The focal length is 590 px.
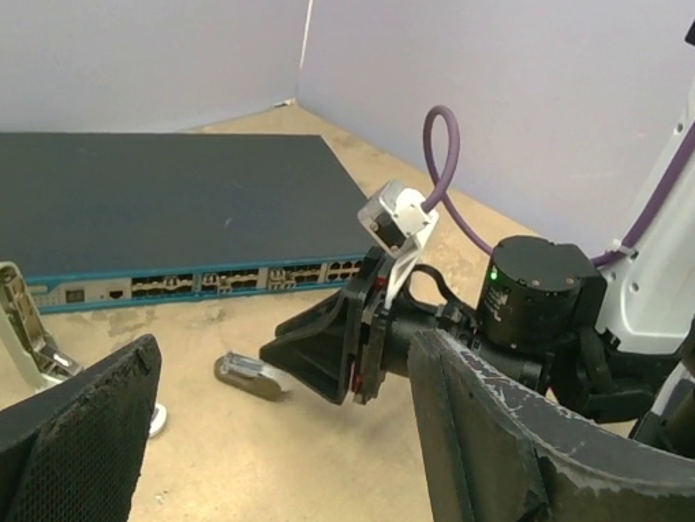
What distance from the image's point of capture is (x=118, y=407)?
11.3 cm

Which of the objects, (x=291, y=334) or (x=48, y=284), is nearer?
(x=291, y=334)

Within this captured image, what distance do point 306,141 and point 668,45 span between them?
461 millimetres

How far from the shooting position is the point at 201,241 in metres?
0.593

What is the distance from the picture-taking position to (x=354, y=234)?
0.662 m

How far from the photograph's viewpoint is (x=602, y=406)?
15.25 inches

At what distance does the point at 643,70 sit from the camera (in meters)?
0.701

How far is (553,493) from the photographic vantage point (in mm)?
73

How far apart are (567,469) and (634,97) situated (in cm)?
75.9

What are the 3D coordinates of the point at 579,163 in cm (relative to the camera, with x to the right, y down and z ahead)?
(30.9, -13.1, 79.1)

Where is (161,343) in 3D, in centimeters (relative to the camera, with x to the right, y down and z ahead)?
(-16.9, 7.5, 52.8)

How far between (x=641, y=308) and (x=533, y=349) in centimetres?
7.1

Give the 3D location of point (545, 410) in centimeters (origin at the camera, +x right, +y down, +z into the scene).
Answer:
(3.2, 2.4, 9.6)

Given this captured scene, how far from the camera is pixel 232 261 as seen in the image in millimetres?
577

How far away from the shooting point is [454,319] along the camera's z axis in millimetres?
411

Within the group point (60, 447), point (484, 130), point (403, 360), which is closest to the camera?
point (60, 447)

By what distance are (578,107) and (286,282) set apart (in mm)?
453

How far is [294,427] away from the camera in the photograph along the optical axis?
0.488 metres

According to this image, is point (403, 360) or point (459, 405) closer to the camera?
point (459, 405)

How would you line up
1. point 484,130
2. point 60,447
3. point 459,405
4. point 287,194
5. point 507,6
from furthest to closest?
point 484,130 → point 507,6 → point 287,194 → point 459,405 → point 60,447

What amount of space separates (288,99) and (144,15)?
13.88 inches

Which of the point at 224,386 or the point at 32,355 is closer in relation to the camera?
the point at 32,355

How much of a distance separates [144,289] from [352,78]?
1.910ft
